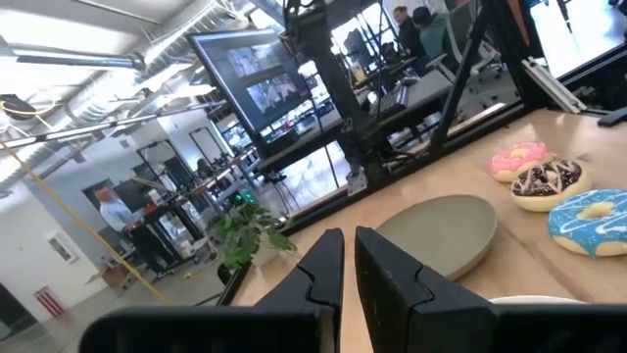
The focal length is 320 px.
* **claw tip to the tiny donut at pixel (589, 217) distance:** 12.7 inches
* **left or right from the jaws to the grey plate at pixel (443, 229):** right
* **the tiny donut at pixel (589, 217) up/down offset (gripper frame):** down 3.3 inches
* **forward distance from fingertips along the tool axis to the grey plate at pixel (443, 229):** 11.8 inches
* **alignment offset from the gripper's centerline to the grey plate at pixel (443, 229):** right 6.6 inches, then down 6.5 inches
